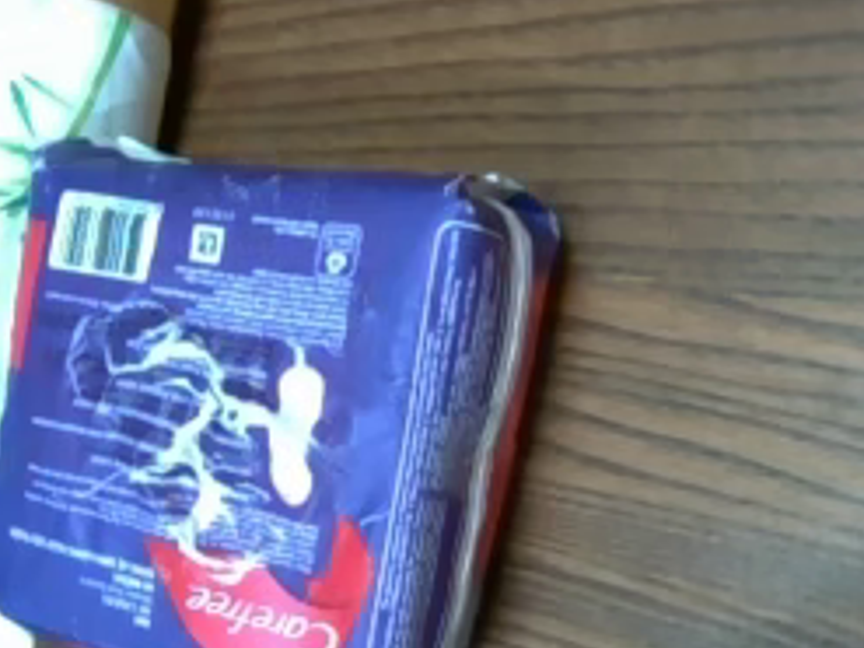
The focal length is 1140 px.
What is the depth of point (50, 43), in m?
0.292
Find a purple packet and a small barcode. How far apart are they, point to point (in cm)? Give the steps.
Purple packet: pixel (281, 316), depth ≈ 24.7 cm
Small barcode: pixel (110, 225), depth ≈ 26.4 cm
Gap in the image plane ≈ 5.0 cm
Depth gap = 26.4 - 24.7 = 1.7 cm
Distance = sqrt(gap in the image plane^2 + depth gap^2) = sqrt(5.0^2 + 1.7^2) = 5.3 cm
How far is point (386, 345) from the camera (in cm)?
23.7
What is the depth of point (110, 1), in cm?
29.8
